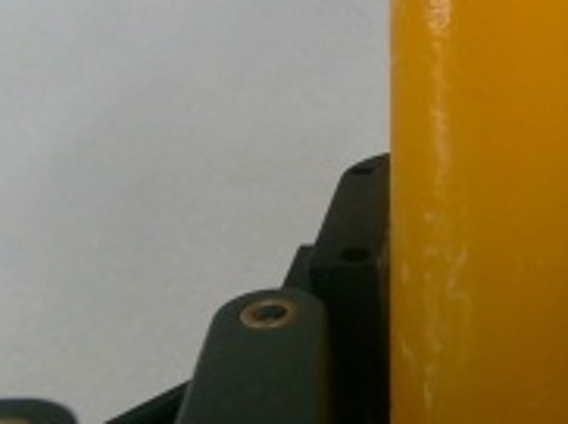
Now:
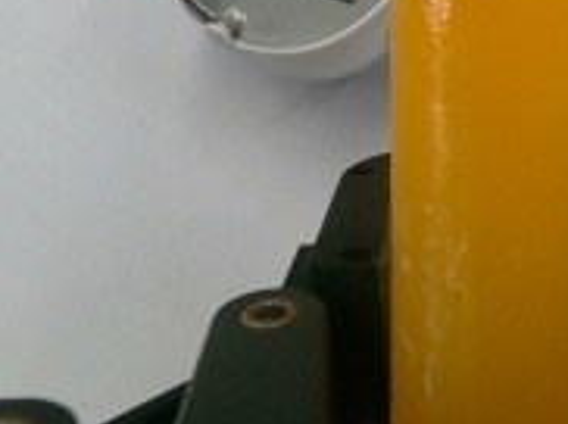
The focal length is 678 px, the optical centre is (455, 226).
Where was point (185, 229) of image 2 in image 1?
out of view
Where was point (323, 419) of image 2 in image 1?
on the gripper
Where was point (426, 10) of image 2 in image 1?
moved
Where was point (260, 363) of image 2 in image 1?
on the gripper
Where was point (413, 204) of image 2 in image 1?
moved
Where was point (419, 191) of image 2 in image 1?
moved
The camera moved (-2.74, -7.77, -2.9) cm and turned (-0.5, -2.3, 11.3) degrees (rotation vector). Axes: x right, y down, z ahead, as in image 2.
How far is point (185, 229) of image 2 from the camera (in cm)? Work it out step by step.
Match in image 1: out of view, so can't triangulate
Estimated depth ≈ 23.4 cm
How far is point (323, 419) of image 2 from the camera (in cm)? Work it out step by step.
Match in image 1: it moves with the camera, so can't triangulate
Estimated depth ≈ 6.2 cm
